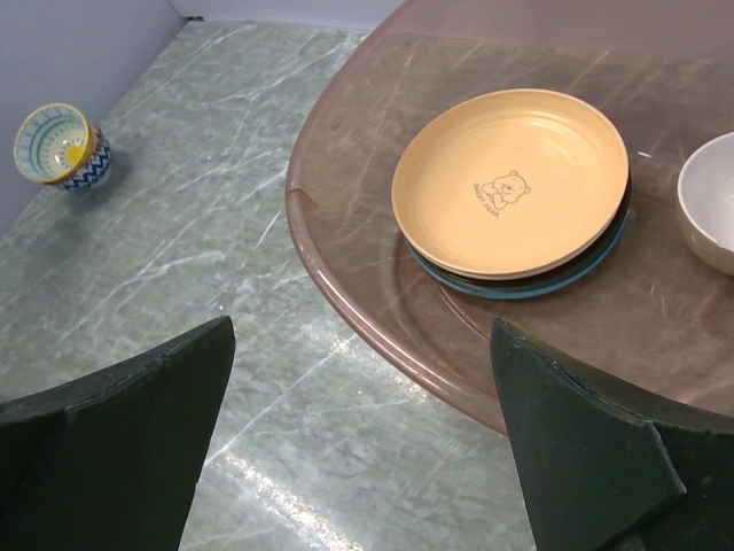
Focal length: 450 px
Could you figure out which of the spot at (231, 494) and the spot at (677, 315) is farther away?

the spot at (231, 494)

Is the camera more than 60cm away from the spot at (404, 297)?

no

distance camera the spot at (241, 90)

roughly 70.5cm

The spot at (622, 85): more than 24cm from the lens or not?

yes

